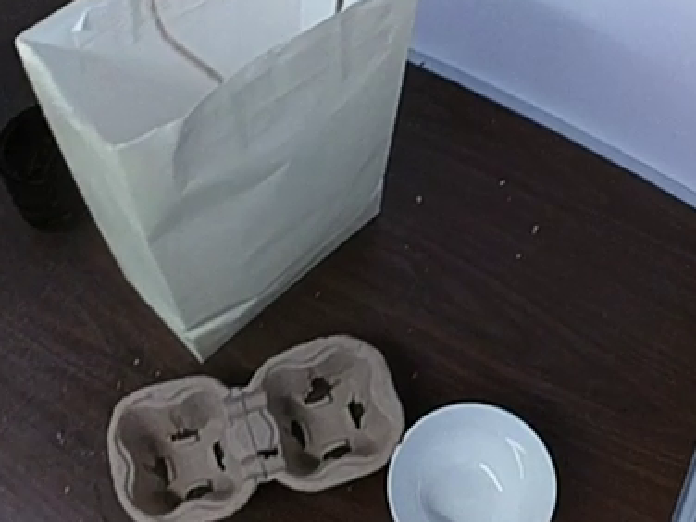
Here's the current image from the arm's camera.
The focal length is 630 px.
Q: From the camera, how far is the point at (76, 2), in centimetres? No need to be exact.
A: 32 centimetres.
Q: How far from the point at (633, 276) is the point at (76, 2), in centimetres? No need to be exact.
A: 51 centimetres.
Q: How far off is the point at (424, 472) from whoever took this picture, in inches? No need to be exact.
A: 17 inches.
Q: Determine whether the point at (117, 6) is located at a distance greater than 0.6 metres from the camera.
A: No.
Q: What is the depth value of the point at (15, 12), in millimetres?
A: 720 millimetres.
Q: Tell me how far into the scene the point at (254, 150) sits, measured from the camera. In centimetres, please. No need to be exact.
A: 34 centimetres.
